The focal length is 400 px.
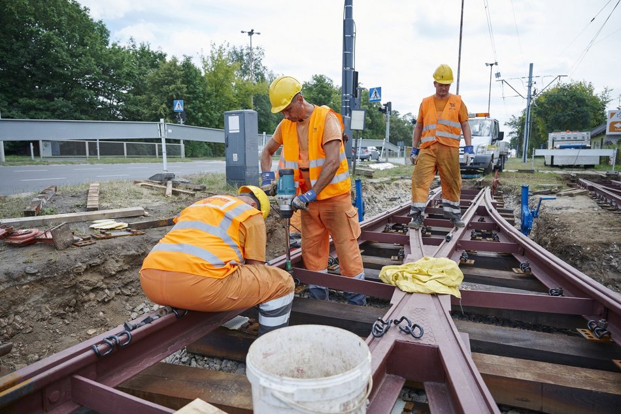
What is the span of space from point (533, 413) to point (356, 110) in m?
8.99

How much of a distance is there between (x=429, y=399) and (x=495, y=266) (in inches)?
121

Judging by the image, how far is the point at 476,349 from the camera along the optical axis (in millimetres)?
2732

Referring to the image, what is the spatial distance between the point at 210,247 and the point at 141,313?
7.12 feet

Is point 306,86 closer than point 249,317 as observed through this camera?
No

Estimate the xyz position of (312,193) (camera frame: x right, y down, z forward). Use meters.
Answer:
(0.01, -0.11, 3.30)

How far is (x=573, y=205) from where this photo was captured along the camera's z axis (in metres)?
9.69

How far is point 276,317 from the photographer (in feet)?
9.06

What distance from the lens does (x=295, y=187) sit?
136 inches

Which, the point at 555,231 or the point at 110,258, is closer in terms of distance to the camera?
the point at 110,258

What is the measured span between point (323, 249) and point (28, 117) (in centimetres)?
2947

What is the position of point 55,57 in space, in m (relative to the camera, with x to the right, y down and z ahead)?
(-17.58, -10.29, 27.48)

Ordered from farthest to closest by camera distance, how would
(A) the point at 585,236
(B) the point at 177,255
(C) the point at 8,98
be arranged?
(C) the point at 8,98, (A) the point at 585,236, (B) the point at 177,255

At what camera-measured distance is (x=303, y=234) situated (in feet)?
12.2

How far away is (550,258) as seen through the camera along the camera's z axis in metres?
3.73

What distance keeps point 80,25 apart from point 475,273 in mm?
36418

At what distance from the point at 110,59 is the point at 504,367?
35.6 m

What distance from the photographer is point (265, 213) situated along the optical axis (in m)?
2.95

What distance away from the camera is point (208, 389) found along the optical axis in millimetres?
2250

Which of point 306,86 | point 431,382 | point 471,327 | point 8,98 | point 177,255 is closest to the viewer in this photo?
point 431,382

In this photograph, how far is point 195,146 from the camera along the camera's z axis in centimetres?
3072

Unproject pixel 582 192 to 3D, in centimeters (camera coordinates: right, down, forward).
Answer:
(761, -39, 1118)

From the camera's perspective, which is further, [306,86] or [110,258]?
[306,86]
